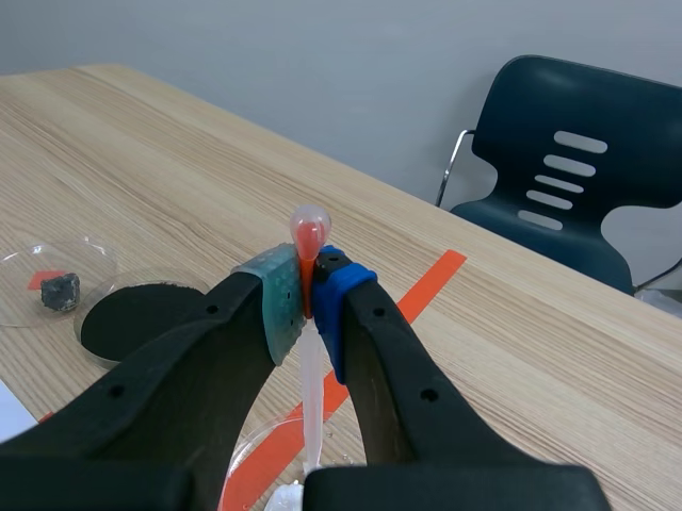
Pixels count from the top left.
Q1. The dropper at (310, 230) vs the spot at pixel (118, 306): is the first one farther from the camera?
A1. no

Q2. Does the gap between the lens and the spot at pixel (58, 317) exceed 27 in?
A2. no

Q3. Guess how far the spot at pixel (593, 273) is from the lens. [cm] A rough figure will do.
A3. It's roughly 87 cm from the lens.

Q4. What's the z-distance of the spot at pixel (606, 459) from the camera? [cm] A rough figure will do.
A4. Looks like 26 cm.

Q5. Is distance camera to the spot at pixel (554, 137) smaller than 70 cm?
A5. no

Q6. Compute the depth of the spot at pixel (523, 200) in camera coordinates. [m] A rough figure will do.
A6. Roughly 0.95 m from the viewpoint.

